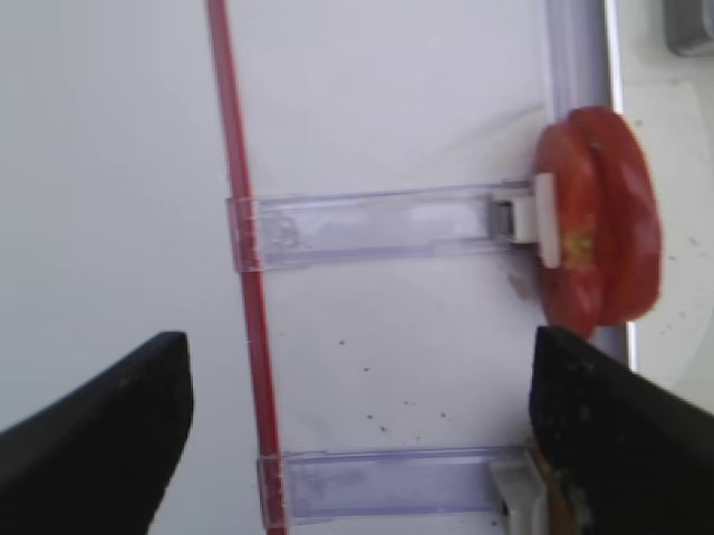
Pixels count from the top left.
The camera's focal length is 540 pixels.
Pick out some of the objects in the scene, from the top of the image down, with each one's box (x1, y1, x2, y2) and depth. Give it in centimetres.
1. clear plastic strip: [544, 0, 609, 120], 26.5 cm
2. clear plastic strip: [230, 181, 530, 271], 28.4 cm
3. clear plastic strip: [259, 448, 525, 524], 29.9 cm

